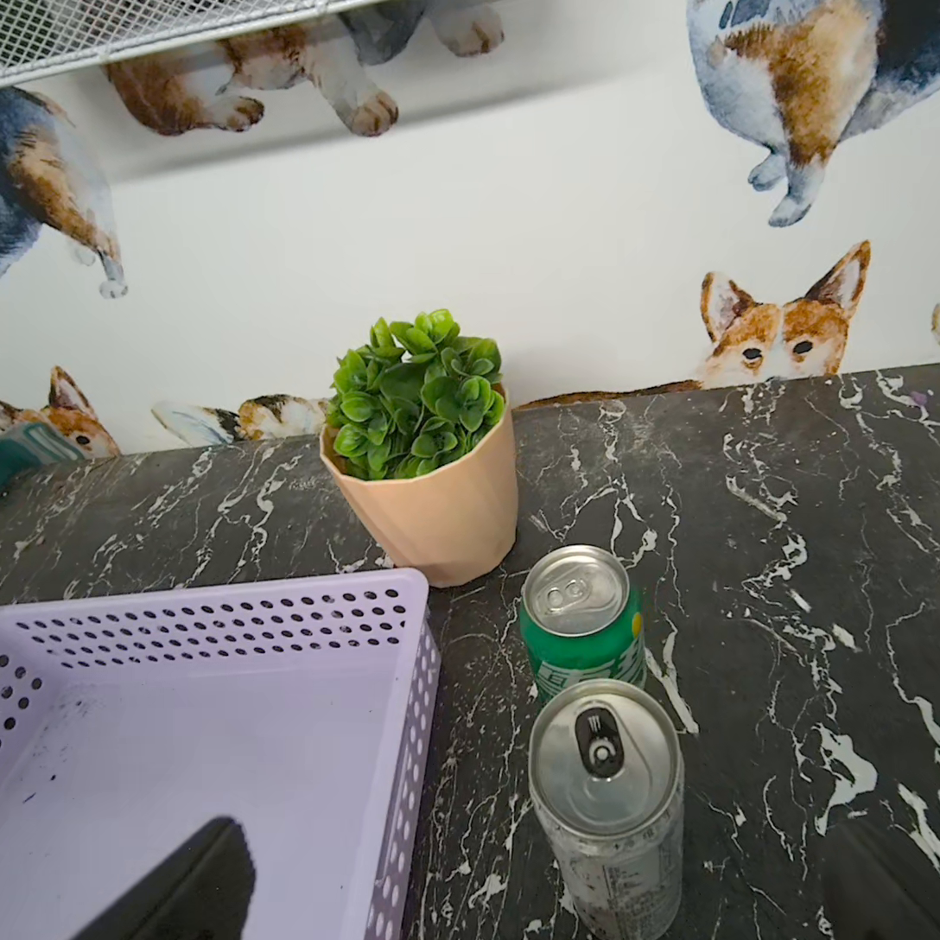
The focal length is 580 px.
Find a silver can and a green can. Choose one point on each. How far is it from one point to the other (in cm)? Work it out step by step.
Silver can: at (604, 758), depth ≈ 20.5 cm
Green can: at (581, 603), depth ≈ 28.9 cm
Gap across the image ≈ 3.9 cm
Depth gap = 28.9 − 20.5 = 8.4 cm
Total distance = √(gap across the image² + depth gap²) = √(3.9² + 8.4²) = 9.3 cm
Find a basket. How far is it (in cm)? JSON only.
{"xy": [98, 721], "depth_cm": 43.6}
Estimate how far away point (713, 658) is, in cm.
38.2
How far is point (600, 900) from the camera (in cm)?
23.0
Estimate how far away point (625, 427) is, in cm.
56.2
